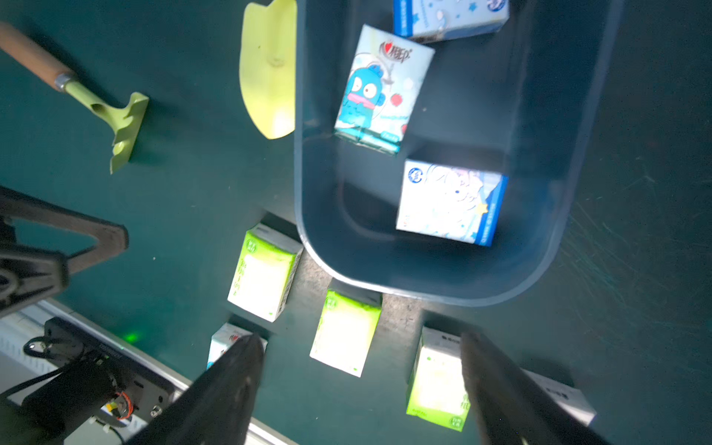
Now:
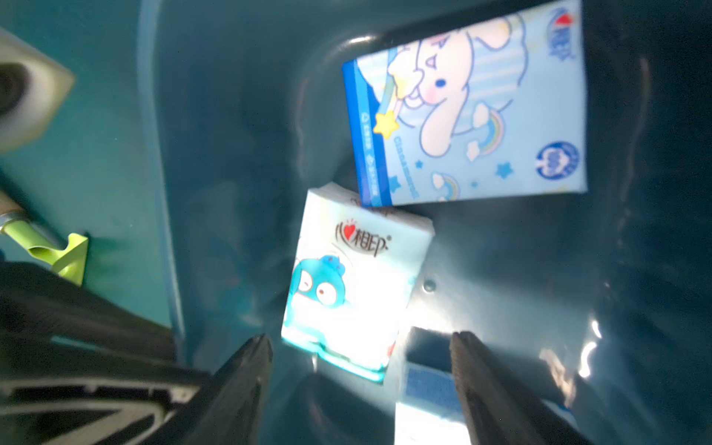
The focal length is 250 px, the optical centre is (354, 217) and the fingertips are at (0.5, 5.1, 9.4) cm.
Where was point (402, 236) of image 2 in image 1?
[418, 49]
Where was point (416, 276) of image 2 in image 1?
[423, 77]
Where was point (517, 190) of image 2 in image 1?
[478, 19]
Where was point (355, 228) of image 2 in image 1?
[392, 45]
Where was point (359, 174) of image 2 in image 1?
[395, 15]
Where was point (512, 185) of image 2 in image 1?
[476, 16]
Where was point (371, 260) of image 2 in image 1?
[399, 65]
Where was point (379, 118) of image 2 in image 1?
out of view
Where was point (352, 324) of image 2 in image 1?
[383, 110]
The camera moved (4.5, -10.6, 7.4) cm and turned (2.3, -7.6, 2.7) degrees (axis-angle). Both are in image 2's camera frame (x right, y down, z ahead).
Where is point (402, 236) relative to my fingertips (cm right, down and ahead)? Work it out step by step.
In image 1: (418, 49)
Lens distortion: small, but non-square pixels can throw off triangulation
Depth ≈ 9.2 cm
Right of the camera = (x - centre x) * depth / focal length = (402 - 354) * 9.2 / 250 = 1.8 cm
Down from the camera = (y - centre y) * depth / focal length = (236 - 217) * 9.2 / 250 = 0.7 cm
Offset = (right, down, depth) - fingertips = (1.8, 0.7, 9.2) - (0.5, 5.1, 9.4) = (1.3, -4.4, -0.2) cm
Between the fingers? no
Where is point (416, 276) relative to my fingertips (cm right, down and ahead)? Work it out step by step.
In image 1: (423, 77)
Lens distortion: small, but non-square pixels can throw off triangulation
Depth ≈ 9.3 cm
Right of the camera = (x - centre x) * depth / focal length = (416 - 354) * 9.3 / 250 = 2.3 cm
Down from the camera = (y - centre y) * depth / focal length = (276 - 217) * 9.3 / 250 = 2.2 cm
Offset = (right, down, depth) - fingertips = (2.3, 2.2, 9.3) - (0.5, 5.1, 9.4) = (1.8, -2.9, -0.1) cm
Between the fingers? no
